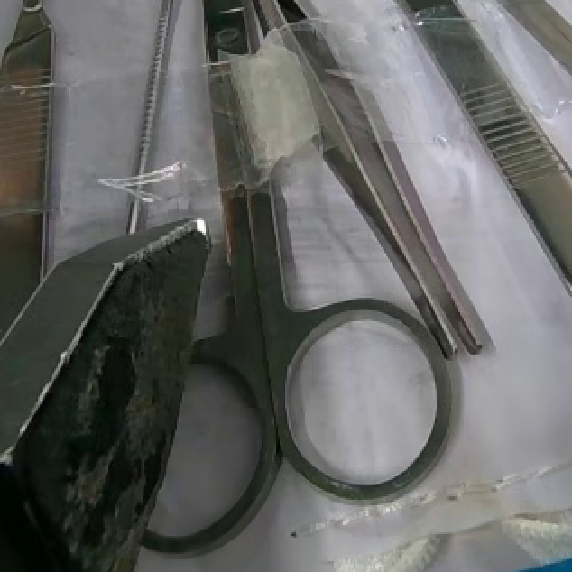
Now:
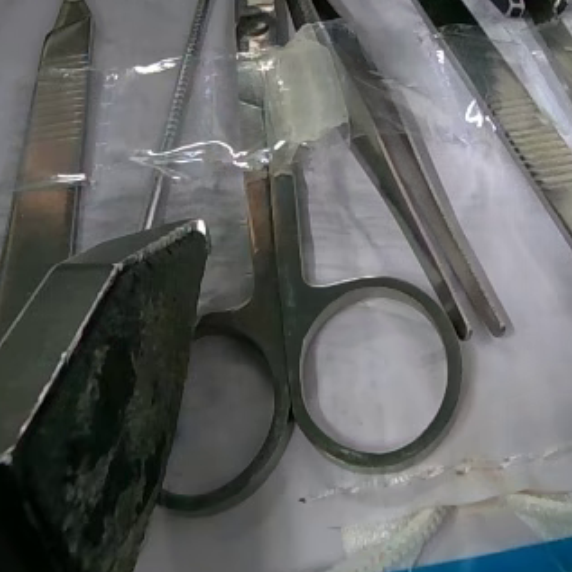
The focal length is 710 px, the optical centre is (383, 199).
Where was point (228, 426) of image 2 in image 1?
[213, 461]
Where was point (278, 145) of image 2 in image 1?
[253, 161]
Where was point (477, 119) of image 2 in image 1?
[454, 115]
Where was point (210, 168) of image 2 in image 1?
[183, 188]
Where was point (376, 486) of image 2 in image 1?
[368, 516]
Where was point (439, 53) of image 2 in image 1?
[414, 42]
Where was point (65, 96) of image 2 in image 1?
[28, 115]
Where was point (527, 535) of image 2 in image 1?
[524, 559]
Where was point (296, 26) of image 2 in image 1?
[264, 31]
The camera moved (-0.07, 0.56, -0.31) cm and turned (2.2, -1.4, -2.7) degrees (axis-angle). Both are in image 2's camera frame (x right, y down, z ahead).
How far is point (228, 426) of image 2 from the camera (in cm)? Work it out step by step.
In image 1: (213, 461)
Lens distortion: small
With the camera's turn undone = (213, 461) rotated by (-2.2, 1.4, 2.7) degrees = (216, 483)
Parallax in y = 483 - 426 = 57 px
Pixels from centre = 483 - 199 = 284 px
Depth = (focal length × move down - pixels from centre × move ahead) / parallax = (710 × 0.56 - 284 × (-0.31)) / 57 = (397.6 - (-88.04)) / 57 = 485.64 / 57 = 8.5 cm
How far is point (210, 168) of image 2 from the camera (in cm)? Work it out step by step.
In image 1: (183, 188)
Lens distortion: small
With the camera's turn undone = (183, 188) rotated by (-2.2, 1.4, 2.7) degrees = (202, 206)
Parallax in y = 206 - 168 = 38 px
Pixels from centre = 206 - 199 = 7 px
Depth = (focal length × move down - pixels from centre × move ahead) / parallax = (710 × 0.56 - 7 × (-0.31)) / 38 = (397.6 - (-2.17)) / 38 = 399.77 / 38 = 10.5 cm
